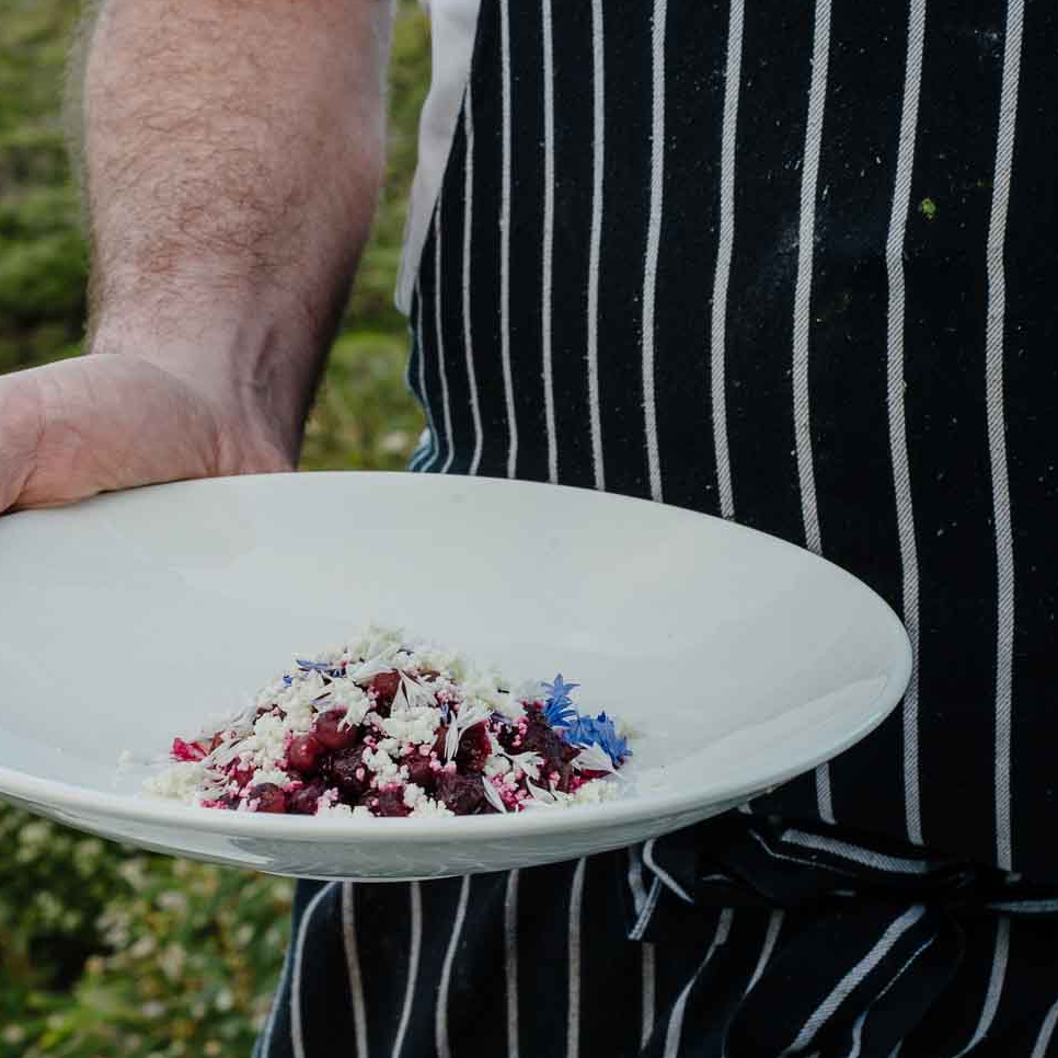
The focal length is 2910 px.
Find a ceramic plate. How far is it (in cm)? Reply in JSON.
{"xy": [328, 566], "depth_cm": 83.5}
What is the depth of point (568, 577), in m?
0.820
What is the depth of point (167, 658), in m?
0.809
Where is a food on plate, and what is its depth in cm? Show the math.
Pixel: (397, 740)
Edges: (174, 745), (623, 736)
Size in the image = sqrt((623 - 174)^2 + (745 - 736)^2) = 449 px
Actual size: about 11.8 cm
Depth = focal length * actual size / size in the image = 2910 * 11.8 / 449 = 76.5 cm
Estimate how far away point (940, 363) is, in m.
0.753
